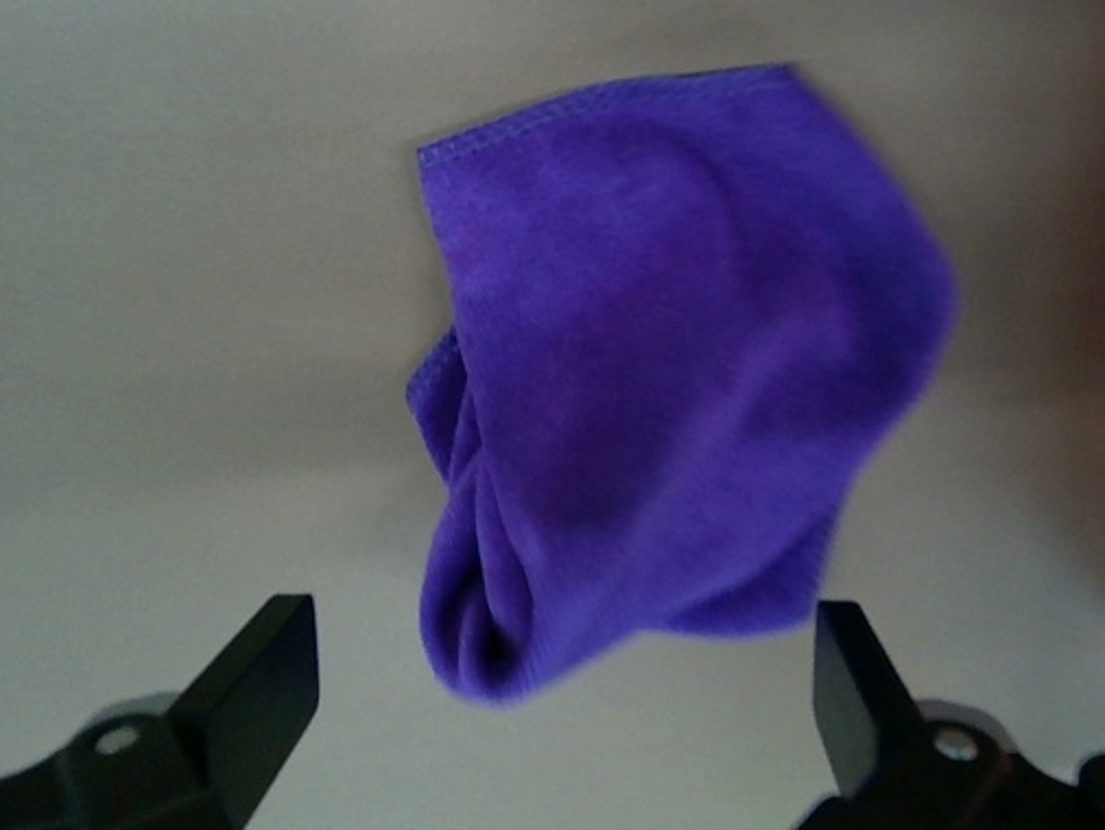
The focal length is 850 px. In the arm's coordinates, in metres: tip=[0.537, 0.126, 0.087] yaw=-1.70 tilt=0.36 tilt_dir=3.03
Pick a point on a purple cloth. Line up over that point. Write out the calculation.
Purple cloth: at (671, 383)
Spot straight below the gripper: (582, 449)
Gap right in the image ≈ 0.023 m
Gap up in the image ≈ 0.011 m
Image right, in the arm's axes = (cos(yaw), sin(yaw)) = (cos(-1.70), sin(-1.70)) = (-0.129, -0.992)
Image up, in the arm's axes = (-sin(yaw), cos(yaw)) = (0.992, -0.129)
Move = gap right * image right + gap up * image up = 0.023 * (-0.129, -0.992) + 0.011 * (0.992, -0.129) = (0.008, -0.024) m
New position = tip + move = (0.537, 0.126) + (0.008, -0.024) = (0.545, 0.102) m
Length of the move = sqrt(0.008^2 + (-0.024)^2) = 0.025 m
Lined up before moving (within 0.02 m)? 0.025 >= 0.02, so no
